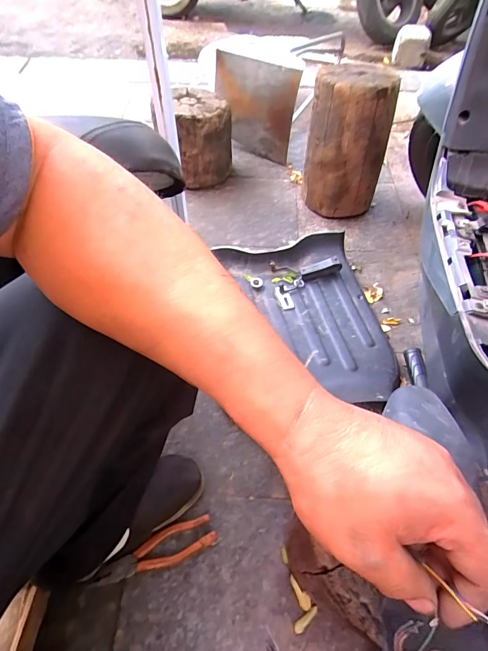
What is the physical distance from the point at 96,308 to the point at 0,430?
0.115m

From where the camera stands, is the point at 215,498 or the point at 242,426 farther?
the point at 215,498

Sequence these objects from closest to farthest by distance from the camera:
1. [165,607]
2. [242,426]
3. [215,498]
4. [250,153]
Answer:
[242,426] → [165,607] → [215,498] → [250,153]

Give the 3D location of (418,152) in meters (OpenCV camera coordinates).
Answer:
(0.450, -0.447, 0.978)

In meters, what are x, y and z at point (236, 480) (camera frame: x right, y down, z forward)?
(-0.013, 0.268, 0.652)

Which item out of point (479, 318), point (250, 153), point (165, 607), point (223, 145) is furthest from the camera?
point (250, 153)

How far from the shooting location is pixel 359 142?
91.2cm

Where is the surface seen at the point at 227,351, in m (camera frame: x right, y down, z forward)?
(-0.009, 0.015, 0.220)

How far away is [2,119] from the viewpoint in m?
0.214

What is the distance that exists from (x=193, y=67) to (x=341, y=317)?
1364 mm

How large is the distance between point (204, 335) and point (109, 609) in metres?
0.552

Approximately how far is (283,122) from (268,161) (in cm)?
13.3

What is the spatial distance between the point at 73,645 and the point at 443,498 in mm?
595

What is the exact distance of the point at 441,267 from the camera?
0.539 meters

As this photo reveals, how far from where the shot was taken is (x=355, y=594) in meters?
0.310

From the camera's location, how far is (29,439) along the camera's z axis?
266mm

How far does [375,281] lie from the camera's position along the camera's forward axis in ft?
3.072

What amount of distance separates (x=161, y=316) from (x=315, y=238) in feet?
2.474

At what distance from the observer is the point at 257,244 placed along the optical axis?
1.009 meters

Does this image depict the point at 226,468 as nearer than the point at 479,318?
No

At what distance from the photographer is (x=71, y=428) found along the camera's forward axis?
273mm

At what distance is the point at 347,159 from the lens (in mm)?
937

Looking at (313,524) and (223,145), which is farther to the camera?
(223,145)
